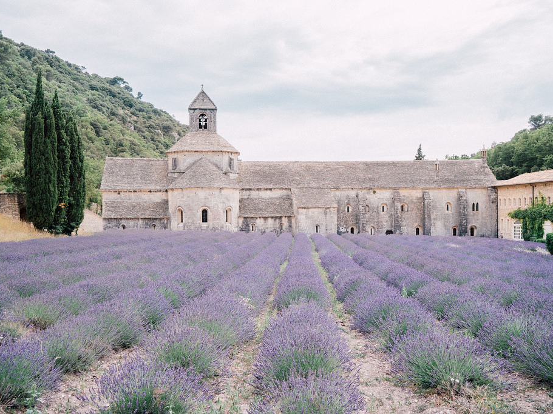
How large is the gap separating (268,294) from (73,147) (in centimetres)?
1753

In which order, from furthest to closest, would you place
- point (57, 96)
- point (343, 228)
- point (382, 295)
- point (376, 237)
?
point (343, 228) → point (376, 237) → point (57, 96) → point (382, 295)

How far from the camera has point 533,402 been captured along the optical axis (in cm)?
362

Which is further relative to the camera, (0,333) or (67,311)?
(67,311)

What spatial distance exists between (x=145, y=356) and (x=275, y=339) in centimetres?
141

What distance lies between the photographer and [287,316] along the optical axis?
5170 millimetres

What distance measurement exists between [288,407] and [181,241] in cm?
1597

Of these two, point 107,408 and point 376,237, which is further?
point 376,237

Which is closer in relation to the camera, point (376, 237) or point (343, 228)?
point (376, 237)

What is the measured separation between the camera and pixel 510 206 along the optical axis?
3178 cm

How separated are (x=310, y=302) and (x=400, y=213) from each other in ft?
98.2

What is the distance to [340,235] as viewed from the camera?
98.5 ft

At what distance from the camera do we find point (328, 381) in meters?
3.19

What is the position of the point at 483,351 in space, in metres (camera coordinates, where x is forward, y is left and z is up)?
(4.40, -2.46, -1.72)

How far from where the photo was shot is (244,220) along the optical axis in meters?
31.4

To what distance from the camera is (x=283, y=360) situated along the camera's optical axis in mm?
3771

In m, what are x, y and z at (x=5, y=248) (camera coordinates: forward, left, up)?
(11.22, 8.03, -1.23)

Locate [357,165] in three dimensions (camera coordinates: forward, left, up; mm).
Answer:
(37065, -8106, 4105)

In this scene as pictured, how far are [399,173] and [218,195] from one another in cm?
1800

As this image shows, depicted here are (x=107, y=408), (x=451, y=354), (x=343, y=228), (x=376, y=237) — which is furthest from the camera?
(x=343, y=228)

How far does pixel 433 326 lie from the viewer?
16.3 ft

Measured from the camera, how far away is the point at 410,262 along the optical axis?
38.9ft

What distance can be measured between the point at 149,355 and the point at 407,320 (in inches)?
131
